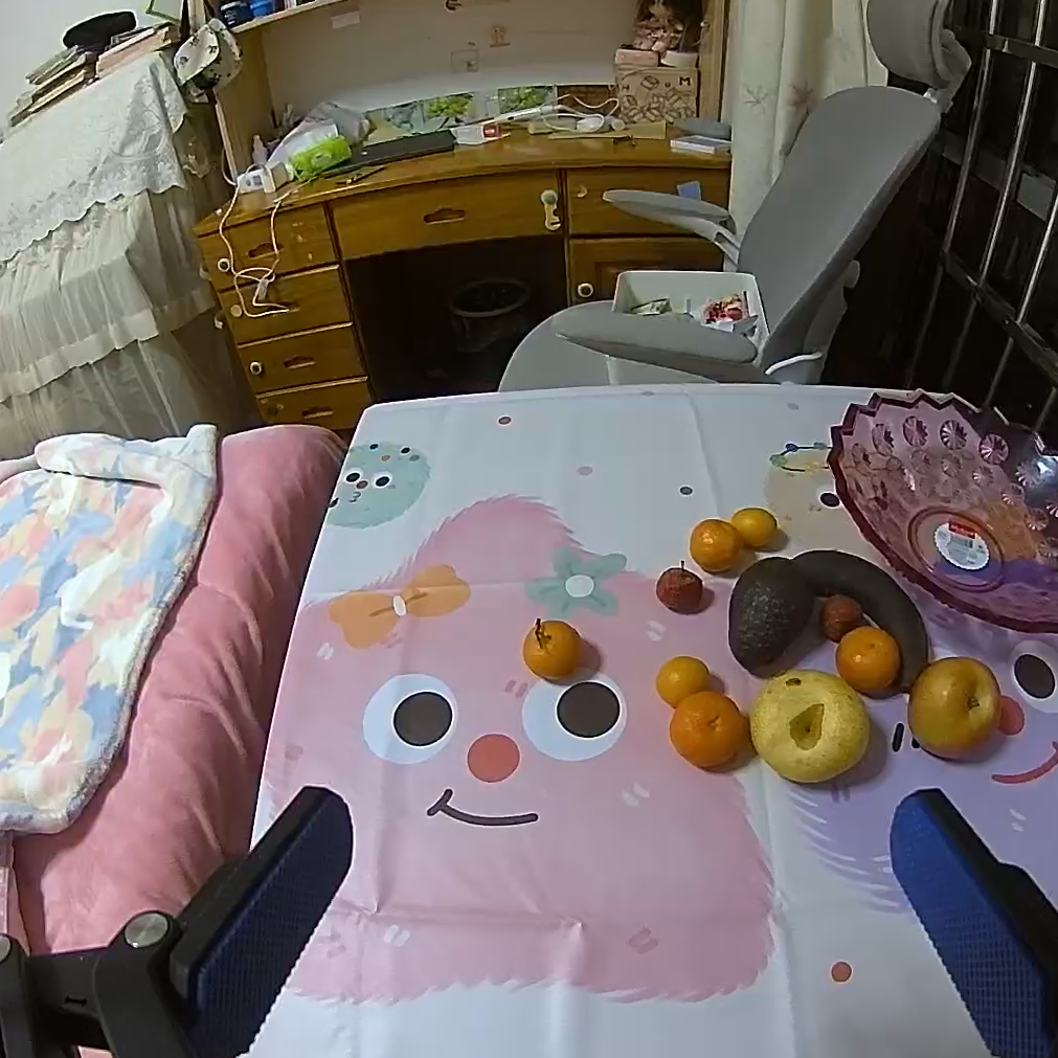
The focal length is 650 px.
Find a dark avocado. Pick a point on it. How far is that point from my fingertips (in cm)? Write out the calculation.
Where the fingertips would meet: pixel (613, 781), depth ≈ 13.1 cm
Dark avocado: pixel (771, 604), depth ≈ 41.3 cm
Forward = object depth - fingertip depth = 41.3 - 13.1 = 28.2 cm
Right of the fingertips ≈ 10.3 cm
Down from the fingertips ≈ -4.0 cm
Straight-line distance = √(forward² + right² + down²) = √(28.2² + 10.3² + (-4.0)²) = 30.3 cm
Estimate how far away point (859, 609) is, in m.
0.439
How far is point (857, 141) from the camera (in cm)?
62.7
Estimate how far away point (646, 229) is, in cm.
116.0
